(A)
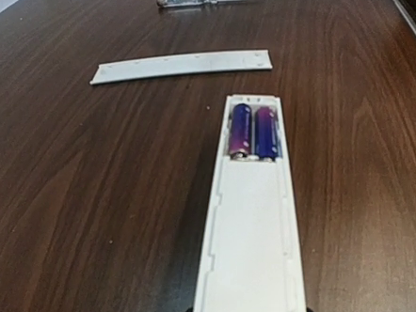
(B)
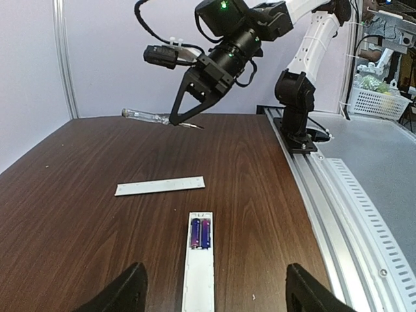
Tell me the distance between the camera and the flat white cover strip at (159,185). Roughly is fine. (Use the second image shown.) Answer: The flat white cover strip at (159,185) sits about 0.36 m away.
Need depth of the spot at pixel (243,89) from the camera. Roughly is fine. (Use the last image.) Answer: About 0.69 m from the camera.
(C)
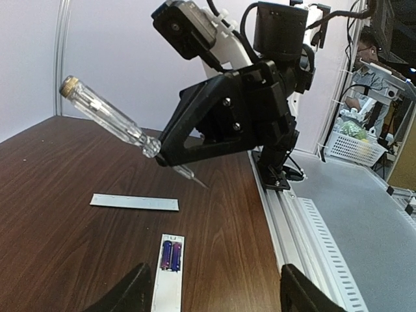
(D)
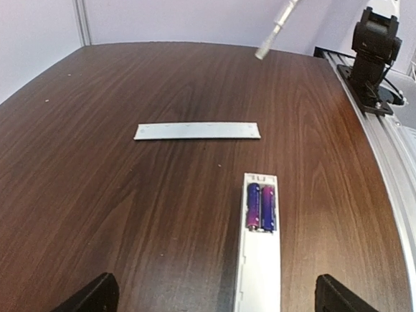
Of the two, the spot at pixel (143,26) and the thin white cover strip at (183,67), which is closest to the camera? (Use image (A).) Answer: Looks like the thin white cover strip at (183,67).
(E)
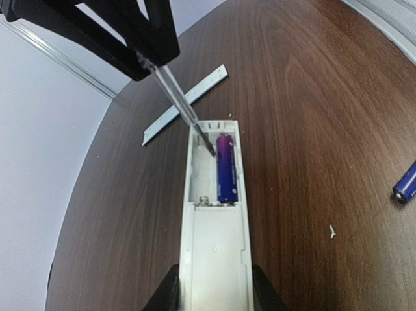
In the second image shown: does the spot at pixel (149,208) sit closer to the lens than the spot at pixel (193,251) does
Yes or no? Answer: No.
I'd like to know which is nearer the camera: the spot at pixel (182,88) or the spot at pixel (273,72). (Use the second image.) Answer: I'd say the spot at pixel (182,88).
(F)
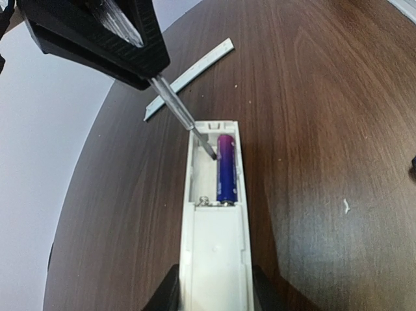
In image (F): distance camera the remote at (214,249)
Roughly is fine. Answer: I'd estimate 0.08 m.
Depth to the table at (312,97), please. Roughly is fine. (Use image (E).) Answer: The depth is 0.14 m.
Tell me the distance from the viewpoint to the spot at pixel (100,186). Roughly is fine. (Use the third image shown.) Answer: Looks like 0.37 m.
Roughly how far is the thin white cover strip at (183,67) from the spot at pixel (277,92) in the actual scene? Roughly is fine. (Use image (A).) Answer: roughly 0.08 m
